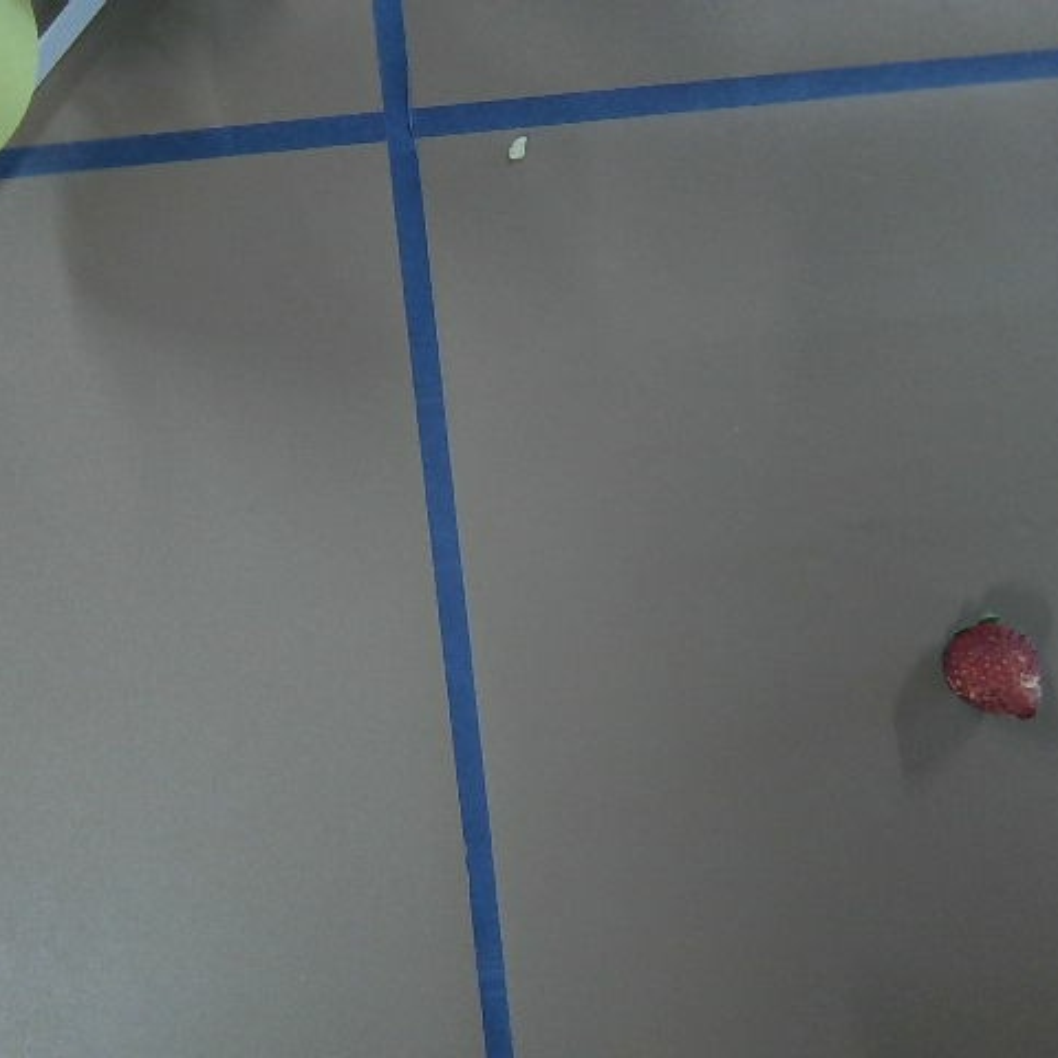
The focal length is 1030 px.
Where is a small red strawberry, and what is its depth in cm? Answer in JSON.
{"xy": [988, 660], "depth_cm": 34.0}
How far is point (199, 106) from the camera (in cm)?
34.3
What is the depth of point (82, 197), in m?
0.344
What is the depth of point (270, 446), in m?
0.352
